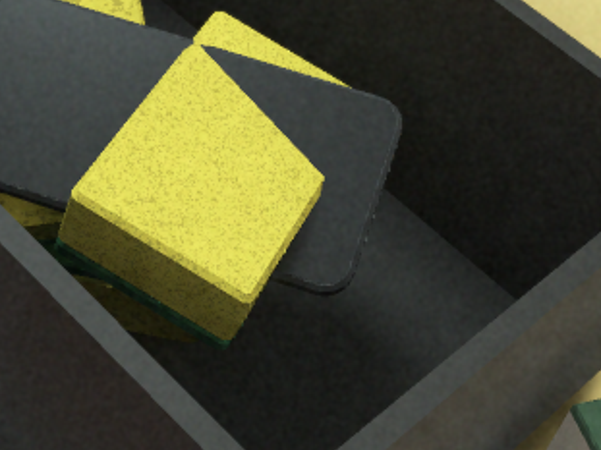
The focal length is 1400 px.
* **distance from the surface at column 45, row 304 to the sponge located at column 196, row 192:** 7.4 centimetres
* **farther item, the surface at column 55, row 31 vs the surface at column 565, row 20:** the surface at column 565, row 20
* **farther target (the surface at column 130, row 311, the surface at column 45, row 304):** the surface at column 130, row 311
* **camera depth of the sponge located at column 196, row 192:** 43.3 centimetres
